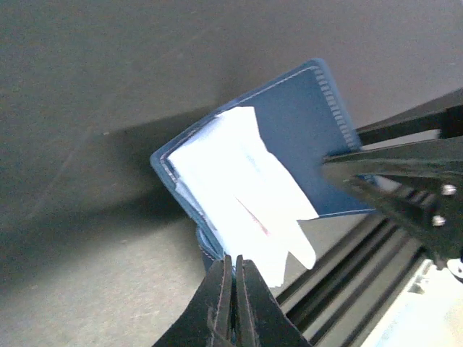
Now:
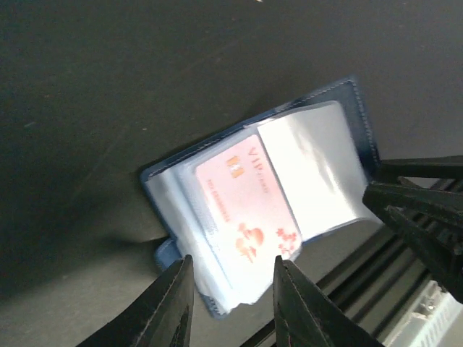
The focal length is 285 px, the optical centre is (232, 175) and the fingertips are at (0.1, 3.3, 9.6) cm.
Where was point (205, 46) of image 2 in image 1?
[165, 43]
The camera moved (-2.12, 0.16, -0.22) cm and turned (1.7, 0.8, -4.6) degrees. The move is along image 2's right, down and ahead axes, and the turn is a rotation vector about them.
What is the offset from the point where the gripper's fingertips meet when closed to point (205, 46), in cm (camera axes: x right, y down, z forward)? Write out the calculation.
In image 1: (165, 43)
Lens distortion: small
With the camera's turn undone = (165, 43) rotated by (-1.7, -0.8, 4.6) degrees = (172, 48)
Shift in x = 172 − 205 = -33 px
Pixels from centre = 172 − 232 = -60 px
Depth = (focal length × move right − pixels from centre × move ahead) ÷ shift = (285 × (-2.12) − (-60) × (-0.22)) ÷ (-33) = (-604.2 − 13.2) ÷ (-33) = -617.4 ÷ (-33) = 18.7 cm
Right of the camera ≈ -1.7 cm
Down from the camera ≈ -8.6 cm
Offset = (right, down, depth) − fingertips = (-1.7, -8.6, 18.7) − (0.1, 3.3, 9.6) = (-1.8, -11.9, 9.1) cm
Between the fingers? no
